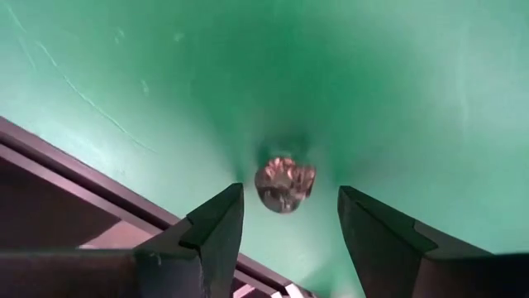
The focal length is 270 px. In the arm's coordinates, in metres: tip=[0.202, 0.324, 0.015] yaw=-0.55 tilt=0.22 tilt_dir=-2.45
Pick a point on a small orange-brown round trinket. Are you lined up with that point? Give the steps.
Small orange-brown round trinket: pixel (284, 184)
Spot straight below the gripper: (293, 179)
Gap right in the image ≈ -0.004 m
Gap up in the image ≈ 0.008 m
Image right, in the arm's axes = (cos(yaw), sin(yaw)) = (cos(-0.55), sin(-0.55)) = (0.853, -0.523)
Image up, in the arm's axes = (-sin(yaw), cos(yaw)) = (0.523, 0.853)
Move = gap right · image right + gap up · image up = -0.004 · (0.853, -0.523) + 0.008 · (0.523, 0.853) = (0.001, 0.009) m
Goal = tip + move = (0.202, 0.324) + (0.001, 0.009) = (0.203, 0.333) m
Distance to move = √(0.001² + 0.009²) = 0.009 m
Lined up (within 0.02 m)? 0.009 < 0.02, so yes
